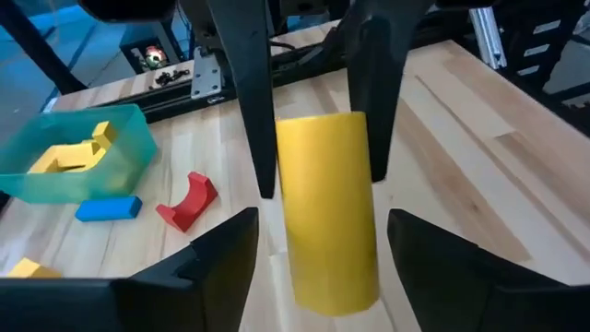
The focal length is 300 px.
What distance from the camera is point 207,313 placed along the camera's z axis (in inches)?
2.38

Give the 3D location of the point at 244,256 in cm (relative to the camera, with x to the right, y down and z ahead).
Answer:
(-1.5, 2.5, 8.5)

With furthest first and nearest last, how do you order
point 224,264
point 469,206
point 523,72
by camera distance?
point 523,72 > point 469,206 > point 224,264

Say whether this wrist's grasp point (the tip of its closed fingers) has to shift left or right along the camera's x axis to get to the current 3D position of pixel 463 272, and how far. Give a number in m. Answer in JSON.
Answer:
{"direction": "right", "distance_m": 0.026}

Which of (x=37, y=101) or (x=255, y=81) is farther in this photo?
(x=37, y=101)

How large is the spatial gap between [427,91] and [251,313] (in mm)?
363

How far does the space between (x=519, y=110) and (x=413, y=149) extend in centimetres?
14.7

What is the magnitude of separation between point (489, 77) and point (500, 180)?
0.620 feet

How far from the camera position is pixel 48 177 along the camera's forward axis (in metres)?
0.35

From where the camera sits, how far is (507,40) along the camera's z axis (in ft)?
1.72

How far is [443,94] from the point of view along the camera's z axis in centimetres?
41.0

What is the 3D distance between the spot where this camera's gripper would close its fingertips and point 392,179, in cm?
24.2

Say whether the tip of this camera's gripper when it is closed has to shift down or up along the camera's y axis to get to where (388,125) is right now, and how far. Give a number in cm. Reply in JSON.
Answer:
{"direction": "up", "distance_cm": 3.4}

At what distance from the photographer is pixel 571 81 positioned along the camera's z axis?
4.761ft

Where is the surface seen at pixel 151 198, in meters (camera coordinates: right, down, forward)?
(-0.186, 0.038, 0.378)

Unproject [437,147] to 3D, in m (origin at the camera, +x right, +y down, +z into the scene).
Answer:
(0.165, -0.026, 0.350)

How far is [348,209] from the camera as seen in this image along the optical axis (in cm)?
8.8

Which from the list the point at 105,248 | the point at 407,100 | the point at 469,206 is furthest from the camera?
the point at 407,100

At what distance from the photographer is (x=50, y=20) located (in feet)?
11.25

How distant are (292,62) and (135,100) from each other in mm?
283

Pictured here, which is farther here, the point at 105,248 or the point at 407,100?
the point at 407,100

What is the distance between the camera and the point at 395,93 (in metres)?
0.10

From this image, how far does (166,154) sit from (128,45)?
169.4 cm

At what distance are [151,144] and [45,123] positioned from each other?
173 millimetres

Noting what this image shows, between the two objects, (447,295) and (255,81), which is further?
(255,81)

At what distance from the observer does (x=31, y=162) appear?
1.421 ft

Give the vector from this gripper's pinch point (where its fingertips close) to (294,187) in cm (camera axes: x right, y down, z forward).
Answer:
(-1.1, -1.3, -1.7)
